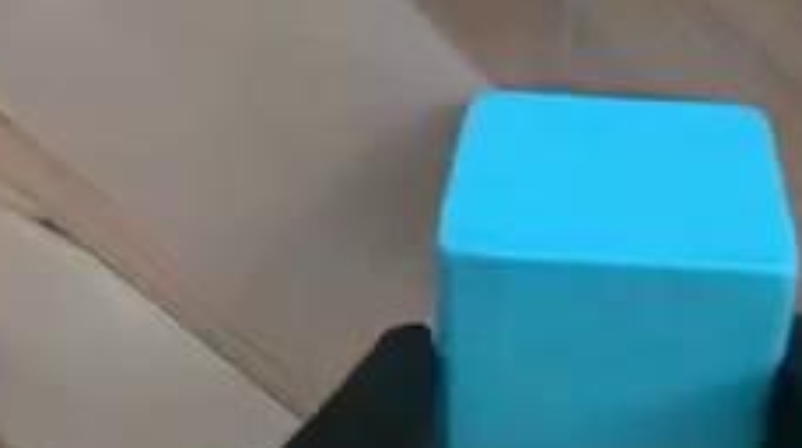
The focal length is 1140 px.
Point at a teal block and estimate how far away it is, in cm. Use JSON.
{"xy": [618, 250], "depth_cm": 9.2}
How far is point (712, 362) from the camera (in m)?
0.094
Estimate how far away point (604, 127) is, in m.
0.109
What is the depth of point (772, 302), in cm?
9.1
